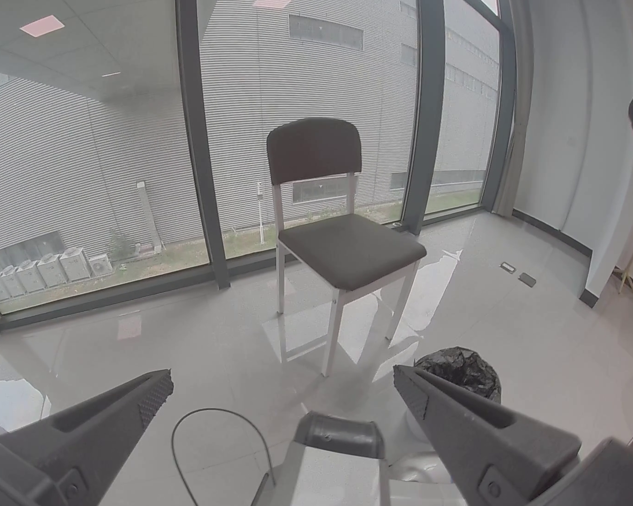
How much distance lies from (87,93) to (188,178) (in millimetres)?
590

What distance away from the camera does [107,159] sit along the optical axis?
733mm

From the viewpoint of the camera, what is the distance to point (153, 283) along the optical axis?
3.433ft

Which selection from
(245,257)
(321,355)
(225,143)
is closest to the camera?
(321,355)

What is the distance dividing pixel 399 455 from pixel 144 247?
53.44 inches

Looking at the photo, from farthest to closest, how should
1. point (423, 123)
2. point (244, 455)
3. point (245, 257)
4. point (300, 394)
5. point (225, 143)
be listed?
point (423, 123)
point (245, 257)
point (225, 143)
point (300, 394)
point (244, 455)

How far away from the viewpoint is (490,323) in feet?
3.507

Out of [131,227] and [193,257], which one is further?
[193,257]

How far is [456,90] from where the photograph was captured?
1603mm

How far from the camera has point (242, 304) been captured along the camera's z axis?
1.091 m

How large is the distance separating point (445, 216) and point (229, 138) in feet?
6.484

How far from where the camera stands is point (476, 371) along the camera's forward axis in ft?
1.951

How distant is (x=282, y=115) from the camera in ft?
3.565

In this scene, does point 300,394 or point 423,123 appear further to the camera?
point 423,123

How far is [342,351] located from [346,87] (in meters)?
1.342

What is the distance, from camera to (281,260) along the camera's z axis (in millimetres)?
910

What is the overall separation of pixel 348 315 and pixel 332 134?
76.5cm

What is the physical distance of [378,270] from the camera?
2.084 feet

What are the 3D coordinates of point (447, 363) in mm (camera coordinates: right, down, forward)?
(370, 297, 594)

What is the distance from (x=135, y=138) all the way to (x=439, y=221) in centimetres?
233.9

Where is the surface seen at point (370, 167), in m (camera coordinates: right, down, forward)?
(0.366, -0.556, 1.532)

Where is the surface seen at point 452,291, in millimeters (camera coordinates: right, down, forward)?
(775, 214, 1282)

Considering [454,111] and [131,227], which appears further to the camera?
[454,111]
